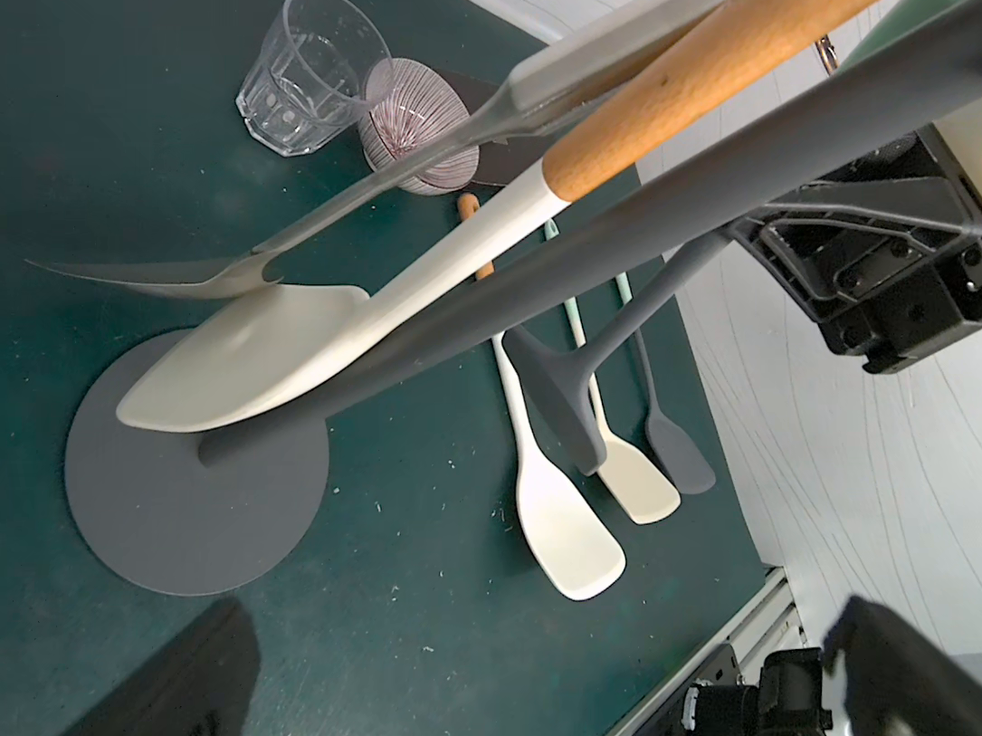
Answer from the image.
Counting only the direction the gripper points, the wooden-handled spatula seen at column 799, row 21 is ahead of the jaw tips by 0.070m.
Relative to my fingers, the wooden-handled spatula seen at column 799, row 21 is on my right.
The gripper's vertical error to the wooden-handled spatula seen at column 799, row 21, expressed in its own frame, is 0.078m up.
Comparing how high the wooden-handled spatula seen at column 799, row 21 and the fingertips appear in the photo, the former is higher.
